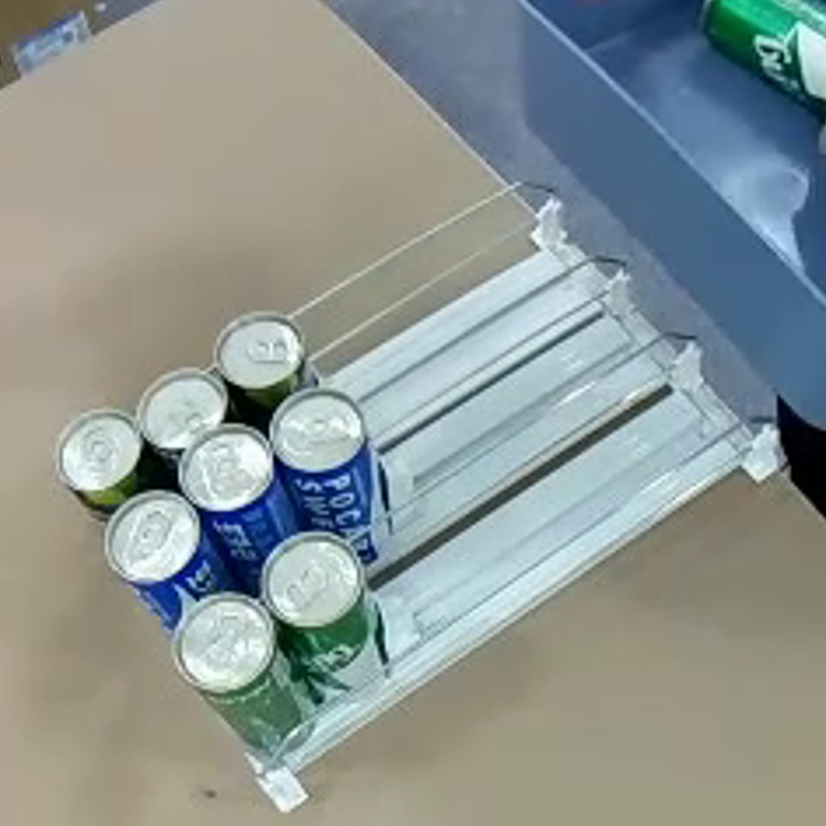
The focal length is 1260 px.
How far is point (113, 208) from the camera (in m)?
0.892
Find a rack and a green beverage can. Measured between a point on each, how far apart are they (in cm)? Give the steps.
Rack: at (540, 421), depth ~ 81.3 cm
Green beverage can: at (229, 656), depth ~ 61.0 cm
Difference in the image plane ~ 20.8 cm
Depth difference = 81.3 - 61.0 = 20.3 cm
Total distance = sqrt(difference in the image plane**2 + depth difference**2) = sqrt(20.8**2 + 20.3**2) = 29.1 cm
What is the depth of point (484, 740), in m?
0.740
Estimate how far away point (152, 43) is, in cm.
95.9
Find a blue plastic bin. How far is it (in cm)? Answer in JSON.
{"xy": [820, 334], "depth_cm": 54.3}
